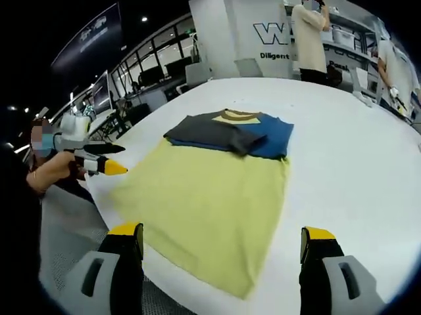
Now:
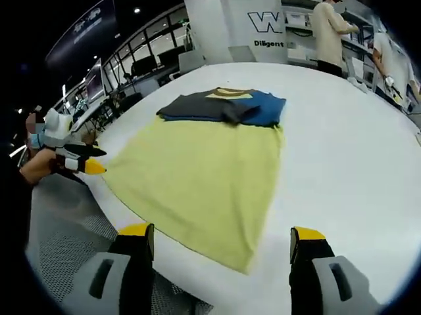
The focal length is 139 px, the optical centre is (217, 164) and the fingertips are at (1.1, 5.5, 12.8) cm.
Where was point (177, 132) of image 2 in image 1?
[184, 160]
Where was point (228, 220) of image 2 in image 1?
[231, 252]
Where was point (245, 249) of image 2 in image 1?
[247, 279]
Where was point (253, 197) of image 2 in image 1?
[256, 232]
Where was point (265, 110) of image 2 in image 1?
[272, 140]
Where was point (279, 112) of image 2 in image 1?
[286, 142]
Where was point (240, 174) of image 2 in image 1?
[245, 210]
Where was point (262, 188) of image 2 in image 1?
[265, 224]
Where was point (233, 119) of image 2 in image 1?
[241, 150]
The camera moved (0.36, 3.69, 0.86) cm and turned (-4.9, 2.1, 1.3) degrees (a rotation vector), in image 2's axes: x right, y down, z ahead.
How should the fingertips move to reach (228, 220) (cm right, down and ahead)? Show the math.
In image 1: (231, 252)
Lens distortion: too large to triangulate
Depth by eye ≈ 15.1 cm
Right of the camera ≈ 1.2 cm
Down from the camera ≈ 6.5 cm
Offset = (right, down, depth) − fingertips = (1.2, 6.5, 15.1) − (1.1, 5.5, 12.8) = (0.1, 1.0, 2.3) cm
Between the fingers? no
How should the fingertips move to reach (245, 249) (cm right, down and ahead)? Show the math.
In image 1: (247, 279)
Lens distortion: too large to triangulate
Depth by eye ≈ 12.5 cm
Right of the camera ≈ 3.0 cm
Down from the camera ≈ 9.0 cm
Offset = (right, down, depth) − fingertips = (3.0, 9.0, 12.5) − (1.1, 5.5, 12.8) = (1.9, 3.5, -0.3) cm
Between the fingers? no
